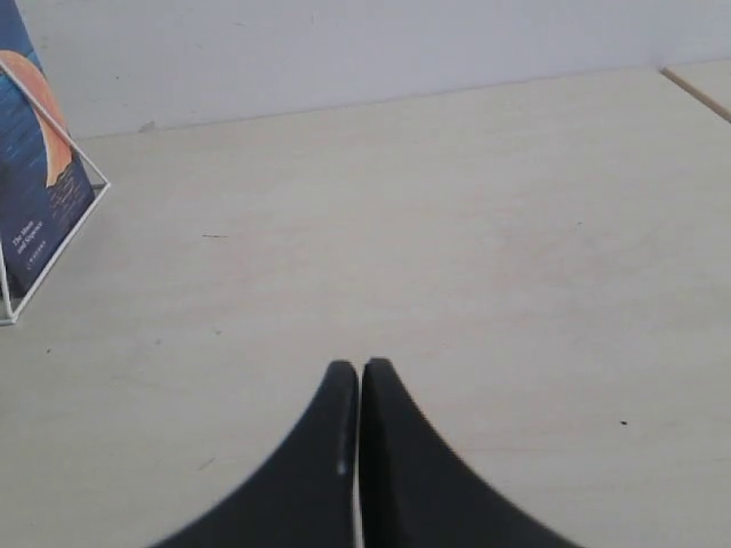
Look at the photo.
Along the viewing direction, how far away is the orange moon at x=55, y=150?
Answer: 475 mm
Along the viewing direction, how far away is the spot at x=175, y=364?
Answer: 357 mm
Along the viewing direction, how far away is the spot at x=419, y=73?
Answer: 636 mm
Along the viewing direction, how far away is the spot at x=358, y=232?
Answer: 448 mm
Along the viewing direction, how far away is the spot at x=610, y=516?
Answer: 254 mm
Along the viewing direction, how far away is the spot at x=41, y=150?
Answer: 455 mm
